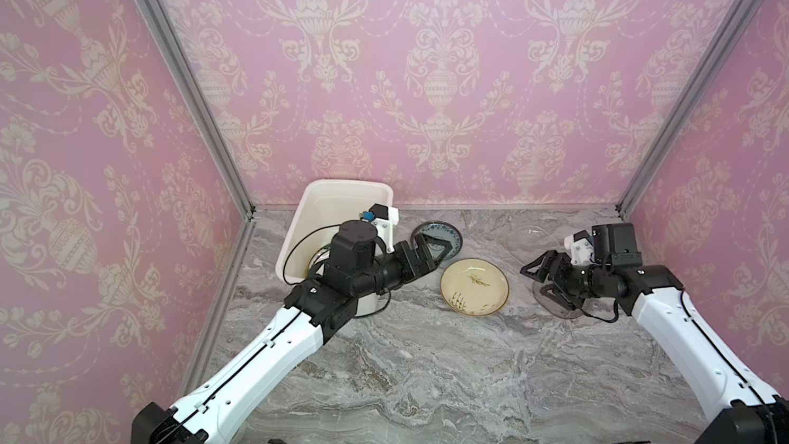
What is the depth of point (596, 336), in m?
0.96
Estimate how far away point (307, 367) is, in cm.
91.2
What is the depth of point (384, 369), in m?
0.91
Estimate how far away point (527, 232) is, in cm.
114.7
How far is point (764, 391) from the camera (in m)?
0.43
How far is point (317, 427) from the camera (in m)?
0.83
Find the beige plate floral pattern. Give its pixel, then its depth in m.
(475, 286), 1.045 m
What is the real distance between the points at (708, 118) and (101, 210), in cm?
129.7
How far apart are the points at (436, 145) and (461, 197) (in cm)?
21.5
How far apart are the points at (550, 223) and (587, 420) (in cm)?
57.1
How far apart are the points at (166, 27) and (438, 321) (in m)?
0.89
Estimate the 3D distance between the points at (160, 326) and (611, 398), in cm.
100.4
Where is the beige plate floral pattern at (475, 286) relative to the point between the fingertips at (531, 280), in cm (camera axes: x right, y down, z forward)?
-8.6, 3.7, 21.5
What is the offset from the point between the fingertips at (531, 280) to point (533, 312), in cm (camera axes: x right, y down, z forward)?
5.6, 9.7, 17.2
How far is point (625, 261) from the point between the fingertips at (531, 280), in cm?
22.0
